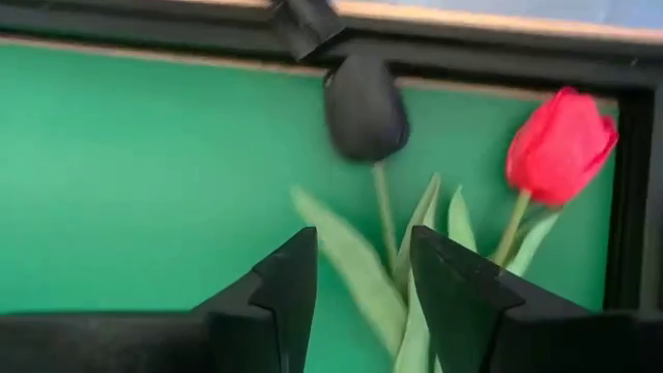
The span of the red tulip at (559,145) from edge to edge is 0.047 m.
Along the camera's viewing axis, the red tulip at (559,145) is 0.138 m out.
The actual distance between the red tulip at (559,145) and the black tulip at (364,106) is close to 0.083 m.
